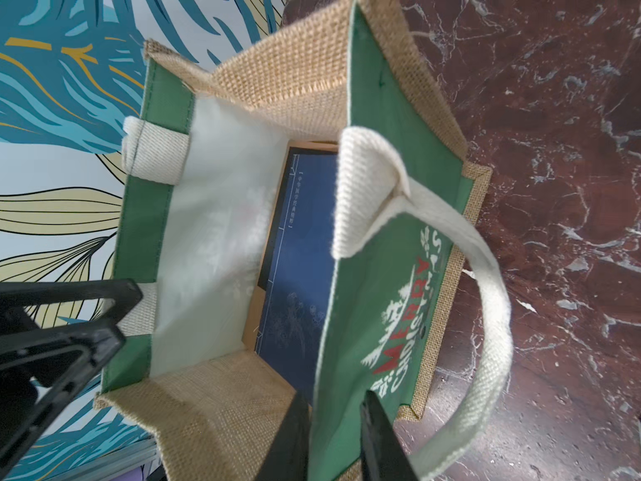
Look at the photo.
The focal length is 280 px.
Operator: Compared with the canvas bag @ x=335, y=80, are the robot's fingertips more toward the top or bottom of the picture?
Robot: bottom
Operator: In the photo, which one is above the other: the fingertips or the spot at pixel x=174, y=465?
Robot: the fingertips
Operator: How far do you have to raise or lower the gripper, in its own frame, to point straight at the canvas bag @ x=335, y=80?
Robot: 9.3 centimetres up
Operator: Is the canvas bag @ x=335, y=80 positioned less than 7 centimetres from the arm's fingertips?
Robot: no
